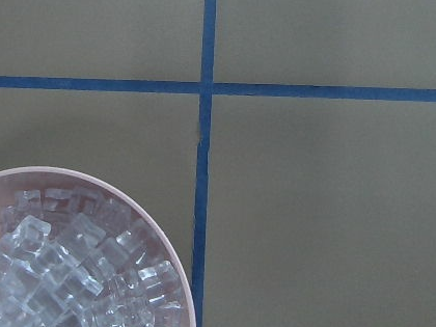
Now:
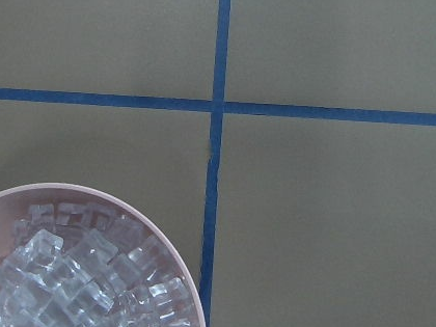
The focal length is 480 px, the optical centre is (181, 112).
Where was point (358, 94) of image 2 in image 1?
[349, 72]
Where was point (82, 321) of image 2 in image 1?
[71, 306]
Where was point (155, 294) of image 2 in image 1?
[144, 277]
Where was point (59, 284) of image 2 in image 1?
[47, 270]
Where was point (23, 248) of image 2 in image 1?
[10, 235]
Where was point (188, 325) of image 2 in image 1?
[178, 308]
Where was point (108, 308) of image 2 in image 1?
[97, 293]
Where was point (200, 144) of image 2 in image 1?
[190, 127]
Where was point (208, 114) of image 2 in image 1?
[196, 96]
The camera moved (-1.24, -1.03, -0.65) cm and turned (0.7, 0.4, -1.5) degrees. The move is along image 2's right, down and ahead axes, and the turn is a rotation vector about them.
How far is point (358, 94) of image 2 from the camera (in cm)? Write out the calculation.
In image 1: (349, 72)
Lens distortion: small
Without the rotation = (349, 72) rotated by (-0.7, -0.4, 1.5) degrees = (346, 82)
Parallax in x = 346 - 358 = -12 px
Pixels from centre = 346 - 181 = 165 px
Depth = (focal length * move right - pixels from centre * move ahead) / parallax = (480 * (-1.24) - 165 * (-0.65)) / (-12) = (-595.2 - (-107.25)) / (-12) = -487.95 / (-12) = 40.7 cm
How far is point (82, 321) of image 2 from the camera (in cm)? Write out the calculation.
In image 1: (71, 306)
Lens distortion: small
Without the rotation = (71, 306) rotated by (-0.7, -0.4, 1.5) degrees = (62, 310)
Parallax in x = 62 - 82 = -20 px
Pixels from centre = 62 - 181 = -119 px
Depth = (focal length * move right - pixels from centre * move ahead) / parallax = (480 * (-1.24) - (-119) * (-0.65)) / (-20) = (-595.2 - 77.35) / (-20) = -672.55 / (-20) = 33.6 cm
